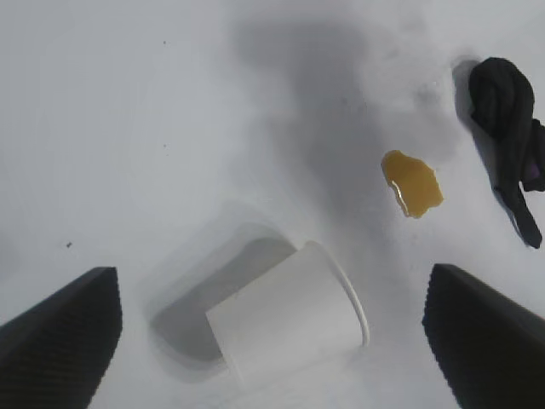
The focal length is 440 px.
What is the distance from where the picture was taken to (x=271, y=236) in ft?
0.959

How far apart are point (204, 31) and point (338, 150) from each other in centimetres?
12.0

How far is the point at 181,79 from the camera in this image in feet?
0.888

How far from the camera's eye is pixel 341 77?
0.314 metres

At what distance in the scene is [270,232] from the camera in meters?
0.292

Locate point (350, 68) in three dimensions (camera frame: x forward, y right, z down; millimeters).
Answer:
(316, 52, -89)

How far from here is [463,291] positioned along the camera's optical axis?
104mm

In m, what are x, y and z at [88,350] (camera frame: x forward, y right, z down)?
(0.104, -0.045, 0.037)

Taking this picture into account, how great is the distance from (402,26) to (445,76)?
0.052 meters

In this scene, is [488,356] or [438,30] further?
[438,30]

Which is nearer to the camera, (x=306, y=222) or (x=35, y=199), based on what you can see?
(x=35, y=199)

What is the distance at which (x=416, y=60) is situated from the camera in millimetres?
336

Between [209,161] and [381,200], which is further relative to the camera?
[381,200]

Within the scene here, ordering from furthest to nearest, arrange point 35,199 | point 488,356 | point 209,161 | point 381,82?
1. point 381,82
2. point 209,161
3. point 35,199
4. point 488,356

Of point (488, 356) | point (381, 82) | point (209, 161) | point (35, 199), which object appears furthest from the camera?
point (381, 82)

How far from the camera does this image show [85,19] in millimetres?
250

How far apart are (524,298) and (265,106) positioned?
0.900ft

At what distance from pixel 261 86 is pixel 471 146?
0.590 ft

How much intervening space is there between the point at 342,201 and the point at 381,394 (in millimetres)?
144

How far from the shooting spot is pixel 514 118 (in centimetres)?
32.8

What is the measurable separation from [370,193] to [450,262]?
9.1 cm

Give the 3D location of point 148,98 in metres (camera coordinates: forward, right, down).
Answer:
(0.262, -0.077, -0.056)

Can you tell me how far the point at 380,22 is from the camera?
1.063ft
